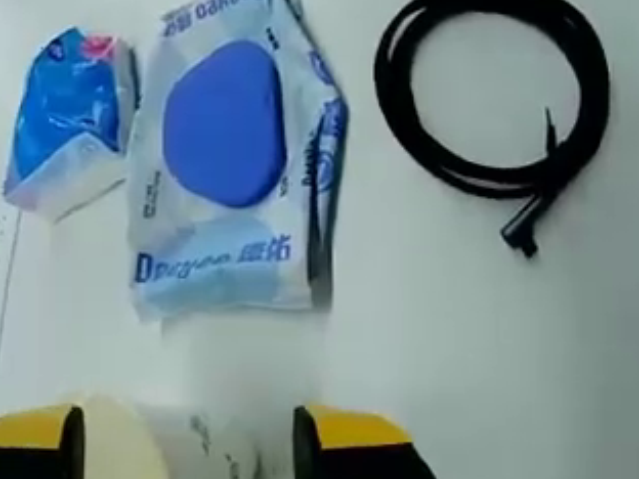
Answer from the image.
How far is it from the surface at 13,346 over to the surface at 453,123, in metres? approximately 0.349 metres
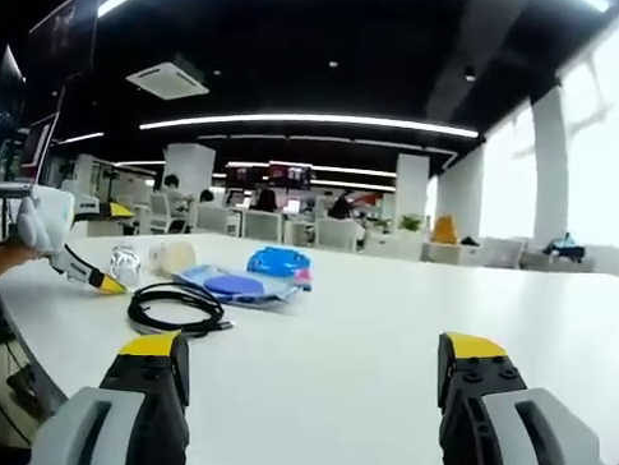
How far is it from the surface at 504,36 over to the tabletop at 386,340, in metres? approximately 3.409 metres
